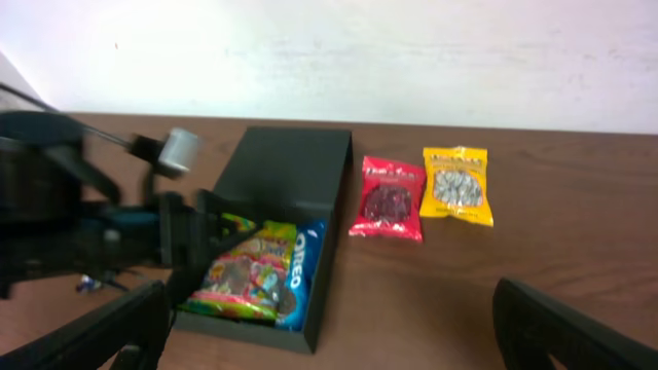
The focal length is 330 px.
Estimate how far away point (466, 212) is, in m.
0.52
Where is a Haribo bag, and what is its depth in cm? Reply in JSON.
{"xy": [394, 179], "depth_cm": 58.2}
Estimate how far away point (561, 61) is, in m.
0.59
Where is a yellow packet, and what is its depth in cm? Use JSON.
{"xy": [455, 164], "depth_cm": 59.1}
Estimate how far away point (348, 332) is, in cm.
44.3
